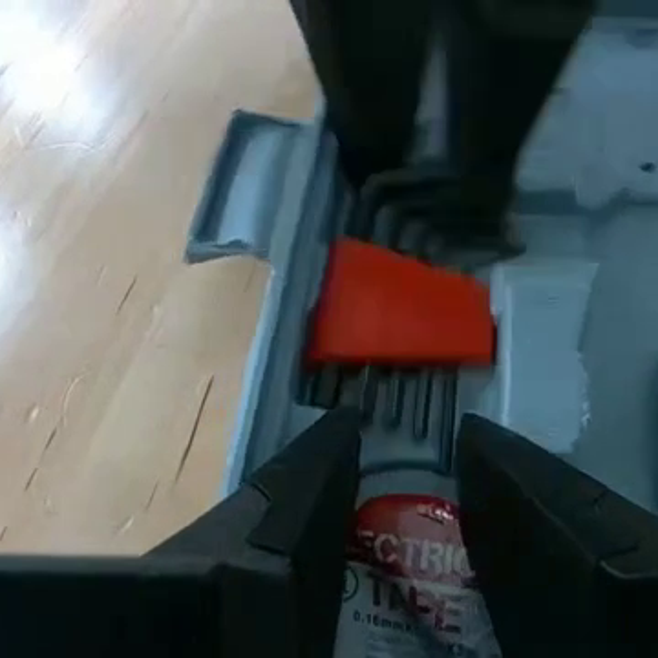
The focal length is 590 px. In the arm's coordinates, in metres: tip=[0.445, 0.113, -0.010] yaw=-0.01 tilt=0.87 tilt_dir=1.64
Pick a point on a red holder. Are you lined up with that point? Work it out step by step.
Red holder: pixel (399, 311)
Where the gripper would land if lowered vertically: (403, 439)
Error right in the image ~ 0.000 m
Error up in the image ~ 0.026 m
Image right, in the arm's axes = (cos(yaw), sin(yaw)) = (cos(-0.01), sin(-0.01)) = (1.000, -0.010)
Image up, in the arm's axes = (-sin(yaw), cos(yaw)) = (0.010, 1.000)
Move = error right * image right + error up * image up = 0.000 * (1.000, -0.010) + 0.026 * (0.010, 1.000) = (0.000, 0.026) m
Goal = tip + move = (0.445, 0.113) + (0.000, 0.026) = (0.445, 0.139) m
Distance to move = sqrt(0.000**2 + 0.026**2) = 0.026 m
Lined up (within 0.02 m)? 0.026 >= 0.02, so no
